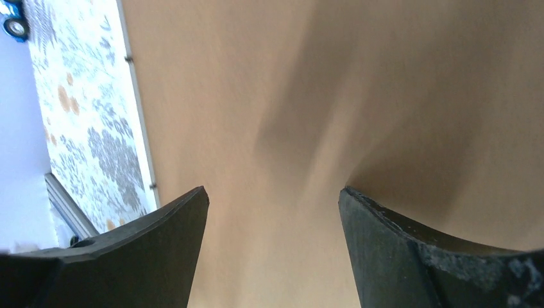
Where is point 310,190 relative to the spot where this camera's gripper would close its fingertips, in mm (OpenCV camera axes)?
(23, 2, 20)

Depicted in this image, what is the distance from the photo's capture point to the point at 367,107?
0.440 ft

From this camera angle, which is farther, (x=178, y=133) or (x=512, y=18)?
(x=178, y=133)

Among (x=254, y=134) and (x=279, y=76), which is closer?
(x=279, y=76)

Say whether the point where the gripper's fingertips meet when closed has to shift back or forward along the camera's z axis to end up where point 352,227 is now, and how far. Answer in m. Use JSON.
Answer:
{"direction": "back", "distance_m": 0.024}

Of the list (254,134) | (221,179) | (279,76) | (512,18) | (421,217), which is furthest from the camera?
(221,179)

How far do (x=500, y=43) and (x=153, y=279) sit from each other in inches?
5.67

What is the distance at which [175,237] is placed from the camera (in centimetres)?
10.1

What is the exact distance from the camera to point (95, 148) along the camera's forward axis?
1.310 feet

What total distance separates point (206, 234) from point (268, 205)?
0.285 feet

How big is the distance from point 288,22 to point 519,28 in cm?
9.7

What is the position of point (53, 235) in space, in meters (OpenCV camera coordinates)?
(-0.586, 0.206, 0.727)

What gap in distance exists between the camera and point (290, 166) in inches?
6.85

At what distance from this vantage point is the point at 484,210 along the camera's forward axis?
0.375 ft

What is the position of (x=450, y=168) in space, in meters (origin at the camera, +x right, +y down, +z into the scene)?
(0.076, 0.005, 0.118)

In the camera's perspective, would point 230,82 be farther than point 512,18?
Yes

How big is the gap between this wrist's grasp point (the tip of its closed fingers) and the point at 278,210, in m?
0.045

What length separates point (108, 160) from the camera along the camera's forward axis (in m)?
0.382

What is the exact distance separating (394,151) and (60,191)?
2.317ft

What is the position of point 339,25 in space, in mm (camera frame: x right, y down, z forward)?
(31, -62, 131)

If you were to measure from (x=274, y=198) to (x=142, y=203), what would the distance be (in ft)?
0.775

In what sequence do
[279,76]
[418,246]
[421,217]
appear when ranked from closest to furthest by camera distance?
[418,246] < [421,217] < [279,76]

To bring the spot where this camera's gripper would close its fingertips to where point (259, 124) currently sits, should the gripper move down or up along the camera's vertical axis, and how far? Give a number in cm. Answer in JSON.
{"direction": "up", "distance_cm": 4.0}

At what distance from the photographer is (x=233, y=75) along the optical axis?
18.3 cm

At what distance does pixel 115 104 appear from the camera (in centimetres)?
32.4

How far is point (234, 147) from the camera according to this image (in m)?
0.201

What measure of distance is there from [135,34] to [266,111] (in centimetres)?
14.8
